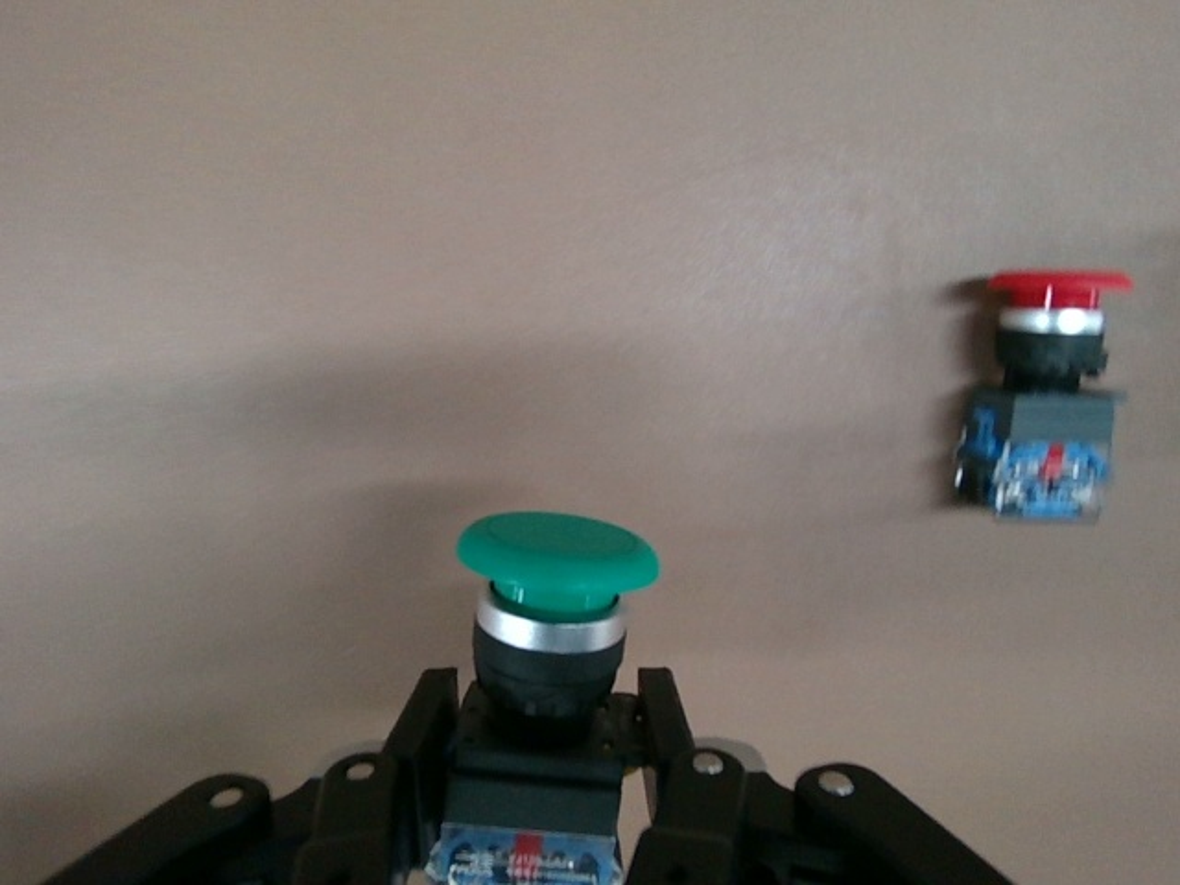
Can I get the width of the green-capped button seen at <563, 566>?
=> around 3.7 centimetres
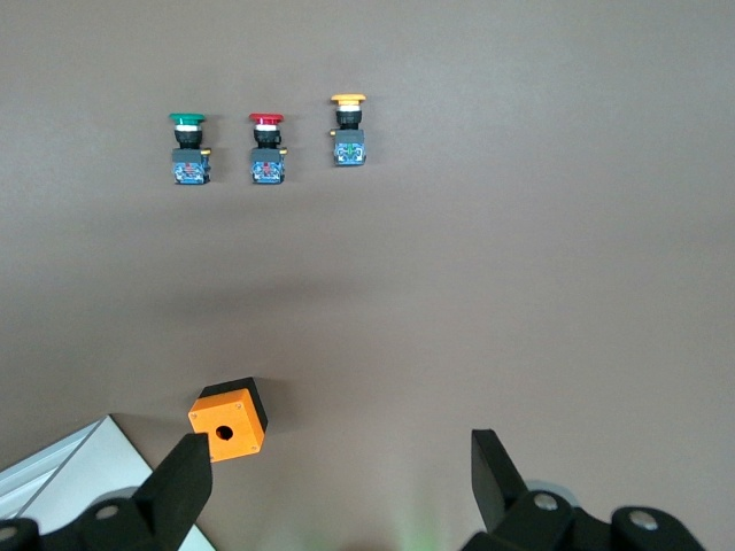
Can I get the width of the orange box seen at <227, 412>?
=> around 9.2 centimetres
